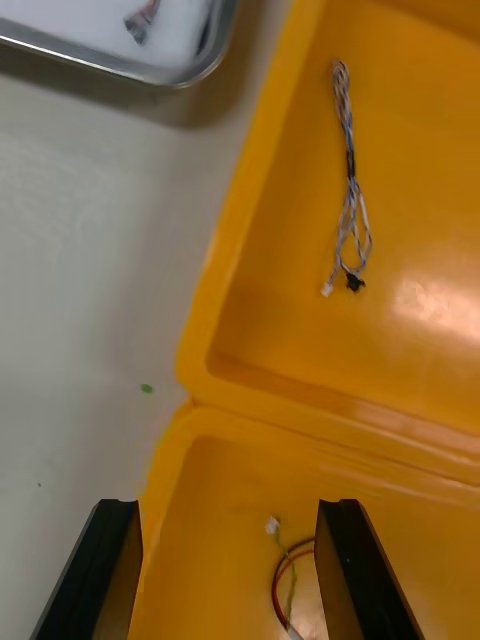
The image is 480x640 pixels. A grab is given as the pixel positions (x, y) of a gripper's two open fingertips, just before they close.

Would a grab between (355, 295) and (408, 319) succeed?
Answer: No

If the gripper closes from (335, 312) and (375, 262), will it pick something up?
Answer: Yes

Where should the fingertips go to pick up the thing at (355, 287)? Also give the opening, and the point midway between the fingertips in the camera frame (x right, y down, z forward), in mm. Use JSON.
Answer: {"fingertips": [[310, 282], [389, 285]], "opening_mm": 56, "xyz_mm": [81, -24, 269]}

